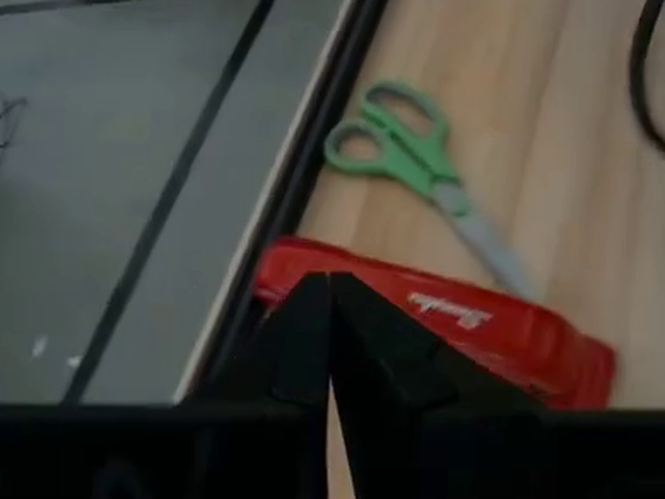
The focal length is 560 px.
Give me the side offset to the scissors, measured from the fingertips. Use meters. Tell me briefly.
About 0.065 meters to the right, I think.

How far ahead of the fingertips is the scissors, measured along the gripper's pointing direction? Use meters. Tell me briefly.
Something like 0.236 meters.

